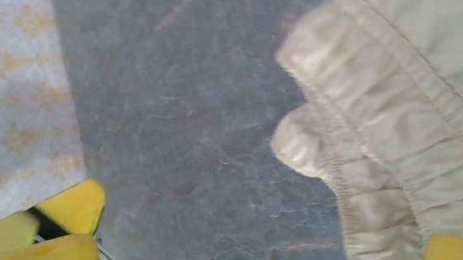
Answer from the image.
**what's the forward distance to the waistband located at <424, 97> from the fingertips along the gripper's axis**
5.2 cm

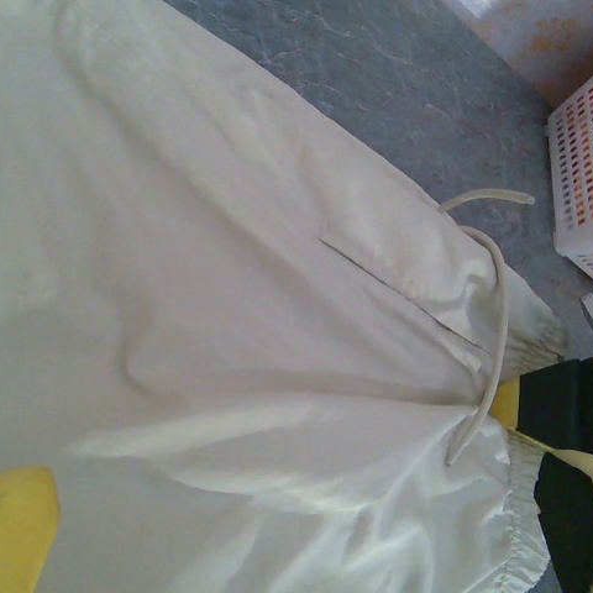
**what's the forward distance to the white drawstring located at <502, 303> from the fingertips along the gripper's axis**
23.6 cm

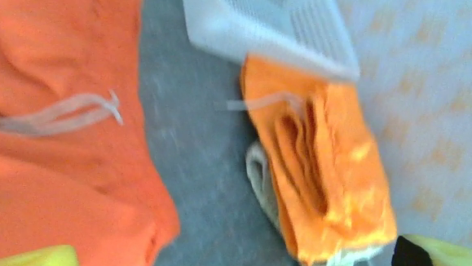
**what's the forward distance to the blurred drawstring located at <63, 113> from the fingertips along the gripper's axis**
18.8 cm

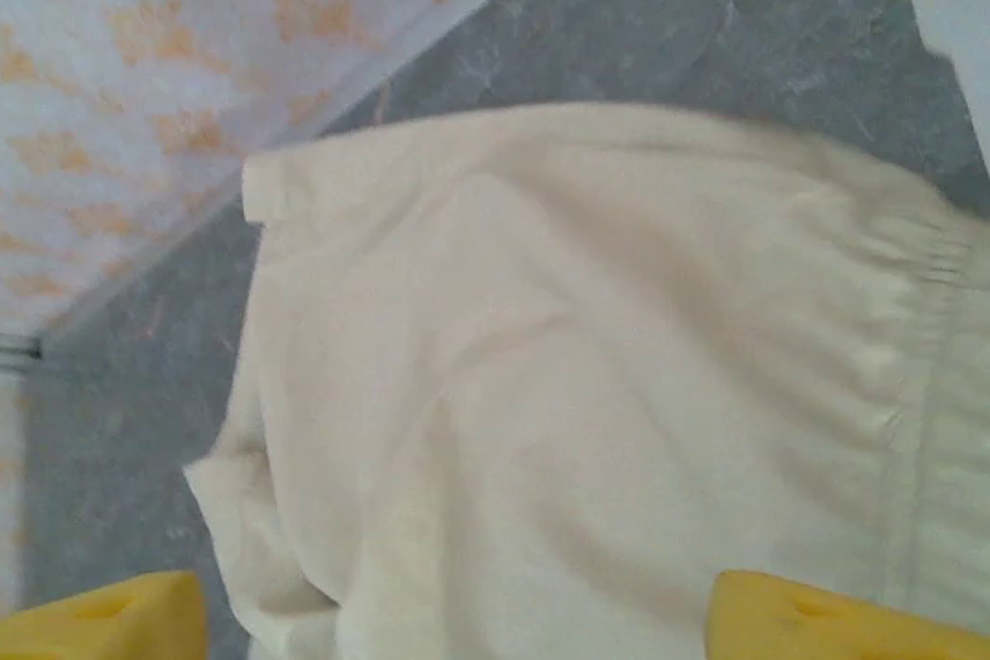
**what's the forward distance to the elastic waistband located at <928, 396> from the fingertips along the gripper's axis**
11.1 cm

